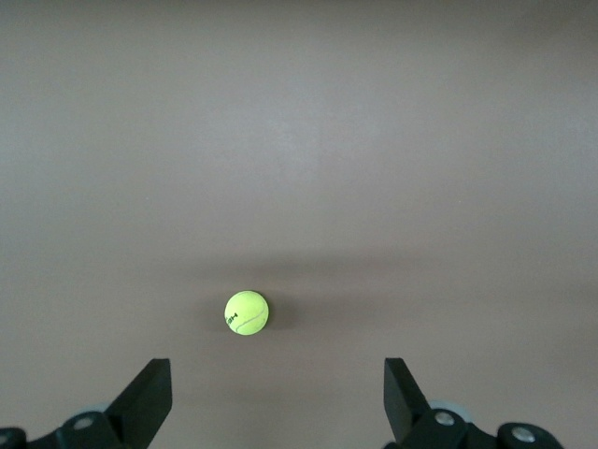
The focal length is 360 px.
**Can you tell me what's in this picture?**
A yellow-green tennis ball sits on a plain greyish surface, with two black gripper fingers reaching in from the bottom edge.

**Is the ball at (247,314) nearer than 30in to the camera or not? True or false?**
True.

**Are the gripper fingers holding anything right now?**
No, they're empty.

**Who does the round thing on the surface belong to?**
I can't tell who owns it from the photo.

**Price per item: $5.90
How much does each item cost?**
Each item costs $5.90.

